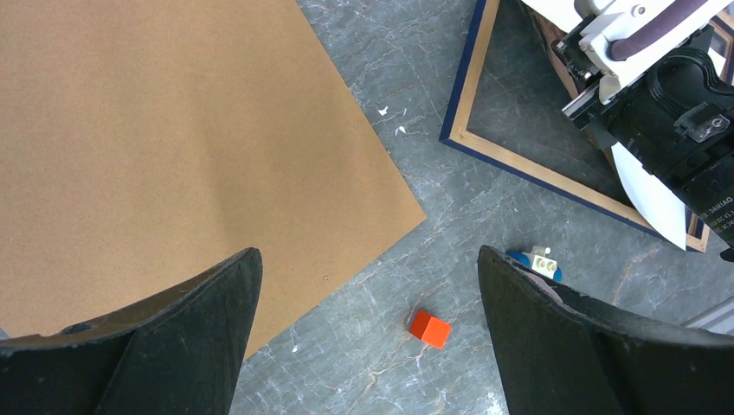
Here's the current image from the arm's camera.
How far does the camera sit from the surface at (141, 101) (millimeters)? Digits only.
274
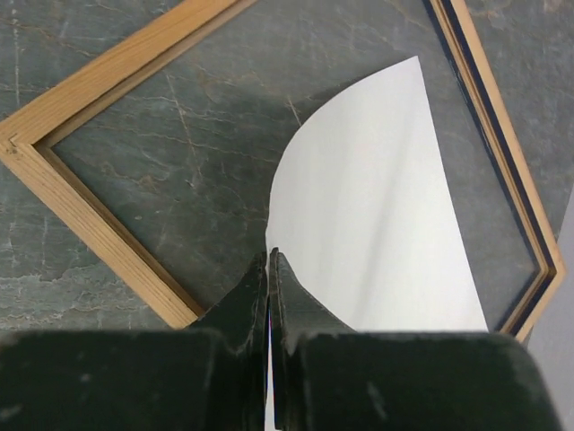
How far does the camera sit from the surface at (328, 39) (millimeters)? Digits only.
282
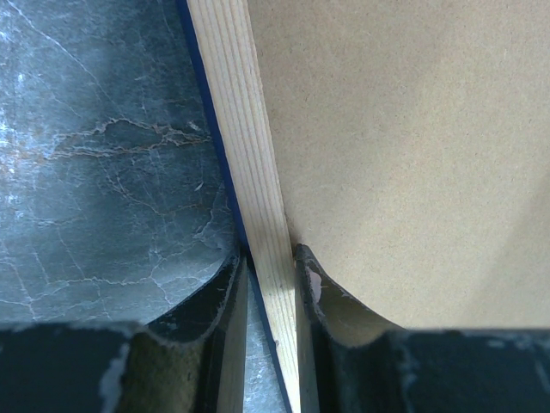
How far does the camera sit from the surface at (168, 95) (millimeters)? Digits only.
114
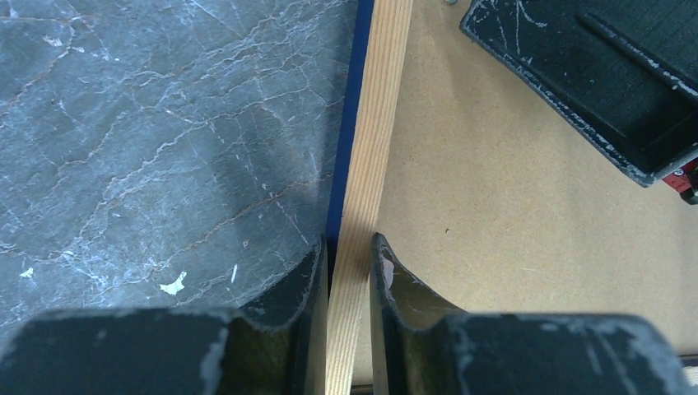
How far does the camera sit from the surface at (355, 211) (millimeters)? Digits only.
136
